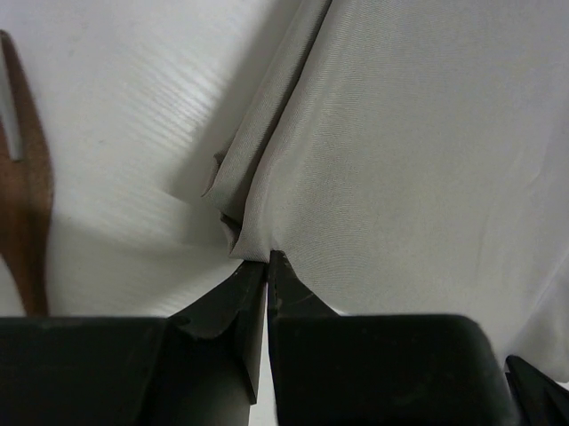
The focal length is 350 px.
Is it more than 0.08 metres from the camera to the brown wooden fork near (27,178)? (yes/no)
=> Yes
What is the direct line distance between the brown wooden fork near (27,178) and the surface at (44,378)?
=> 0.099 metres
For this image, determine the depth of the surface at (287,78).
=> 0.137 metres
